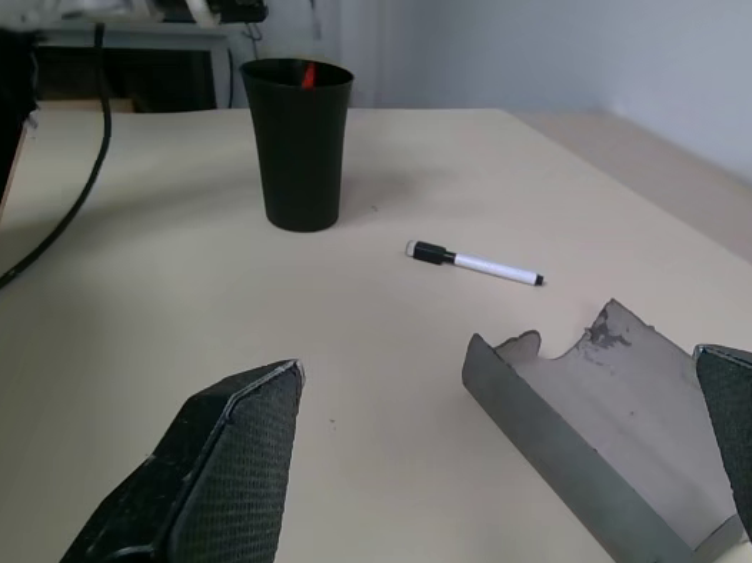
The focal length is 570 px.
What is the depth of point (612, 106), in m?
0.857
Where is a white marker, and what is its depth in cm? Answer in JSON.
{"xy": [423, 250], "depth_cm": 42.9}
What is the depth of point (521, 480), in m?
0.276
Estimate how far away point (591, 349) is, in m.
0.355
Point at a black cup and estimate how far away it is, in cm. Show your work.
Pixel: (312, 189)
Edges: (296, 59), (296, 230)
Apparent size = 230 - 59 = 171 px
Physical size ~ 13.1 cm
Distance = focal length * physical size / apparent size = 570 * 13.1 / 171 = 43.7 cm
